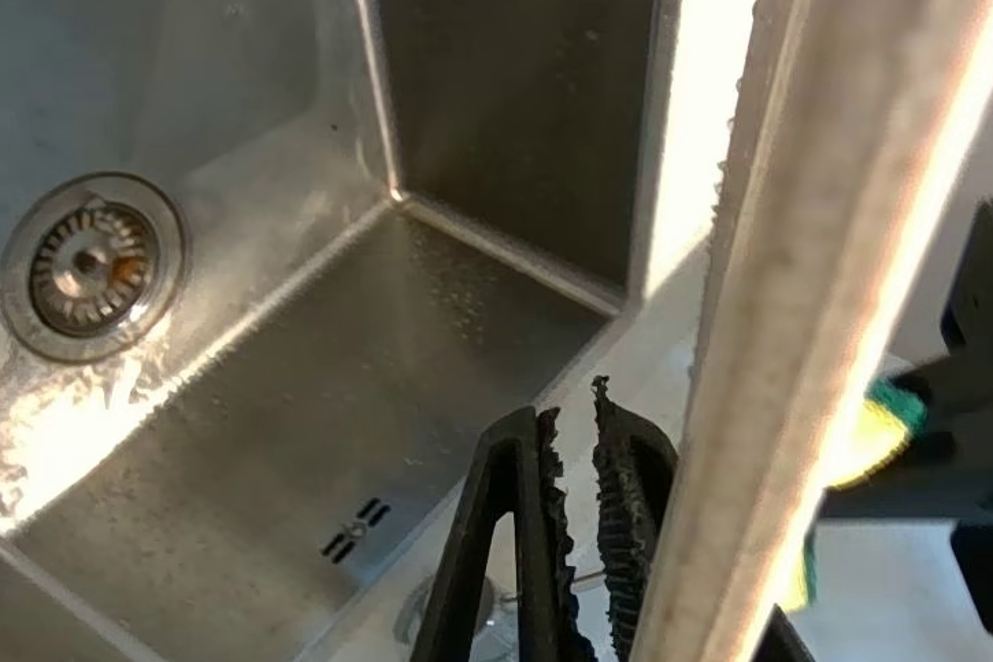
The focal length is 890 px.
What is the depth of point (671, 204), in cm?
57.4
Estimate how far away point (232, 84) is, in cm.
51.5
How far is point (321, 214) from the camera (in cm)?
62.8
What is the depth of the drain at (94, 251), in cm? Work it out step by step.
Real size ≈ 11.1 cm
Endpoints: (76, 361), (107, 175)
Size in the image = √((107 - 76)² + (361 - 175)²) = 189 px
Depth = focal length · real size / size in the image = 890 · 11.1 / 189 = 52.3 cm
